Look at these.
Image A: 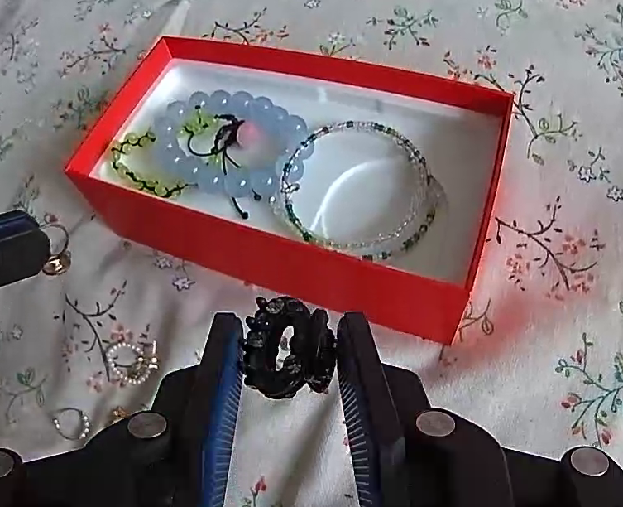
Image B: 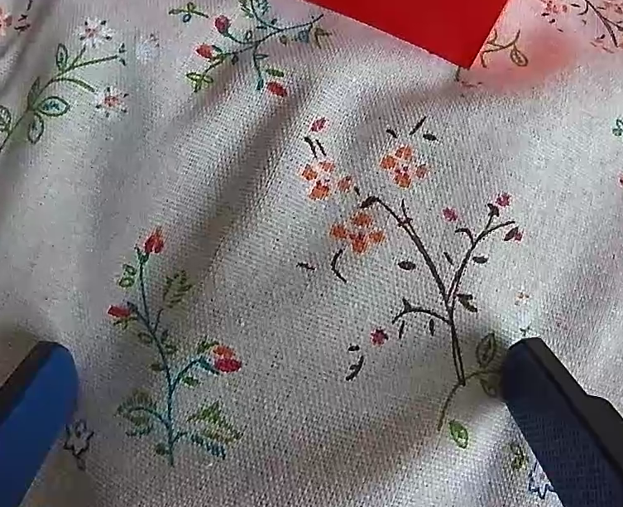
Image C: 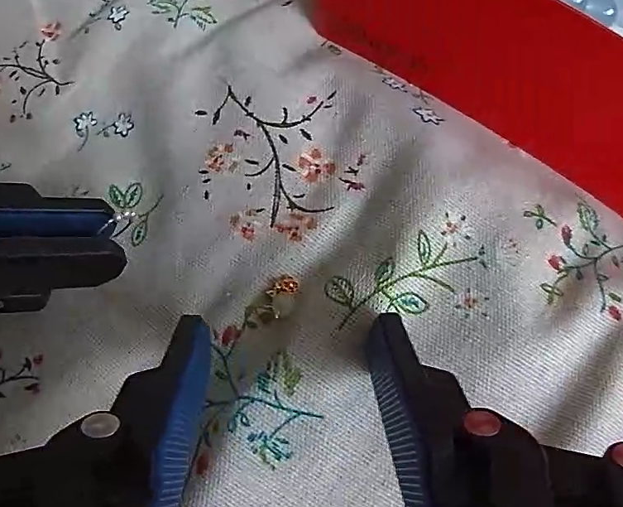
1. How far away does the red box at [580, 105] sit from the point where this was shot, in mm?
121 mm
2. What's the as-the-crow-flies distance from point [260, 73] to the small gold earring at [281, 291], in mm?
74 mm
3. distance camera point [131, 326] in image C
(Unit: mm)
131 mm
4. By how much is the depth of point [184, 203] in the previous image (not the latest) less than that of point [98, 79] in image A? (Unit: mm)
189 mm
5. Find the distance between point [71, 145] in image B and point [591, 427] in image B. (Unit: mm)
128 mm
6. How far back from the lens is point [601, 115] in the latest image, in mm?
118 mm
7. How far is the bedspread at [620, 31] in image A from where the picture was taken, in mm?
254 mm
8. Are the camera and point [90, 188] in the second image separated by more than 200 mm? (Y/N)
N
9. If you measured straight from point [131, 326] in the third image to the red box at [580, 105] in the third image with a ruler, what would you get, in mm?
136 mm
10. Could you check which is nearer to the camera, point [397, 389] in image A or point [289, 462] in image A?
point [397, 389] in image A
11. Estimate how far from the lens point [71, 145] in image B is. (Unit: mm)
116 mm
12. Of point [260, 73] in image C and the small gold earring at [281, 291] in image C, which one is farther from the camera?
point [260, 73] in image C
